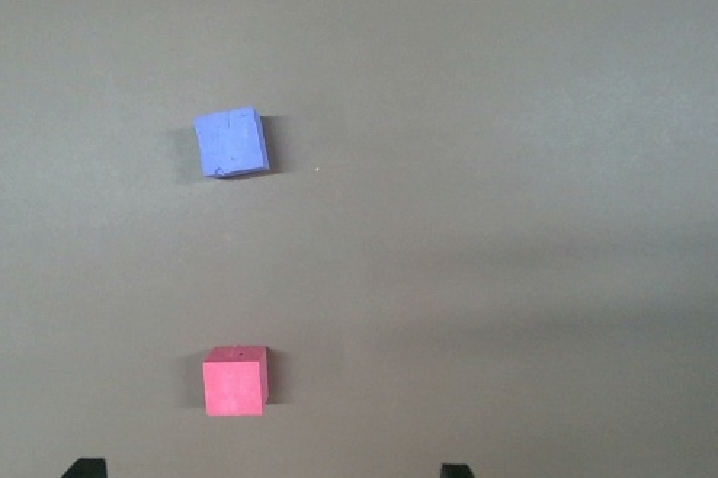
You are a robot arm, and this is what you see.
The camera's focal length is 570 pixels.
the red-pink cube seen at (236, 379)_width	7 cm
the red-pink cube seen at (236, 379) camera distance	59 cm
d(the red-pink cube seen at (236, 379), the purple-blue cube seen at (231, 144))	24 cm
the purple-blue cube seen at (231, 144) distance to camera	56 cm
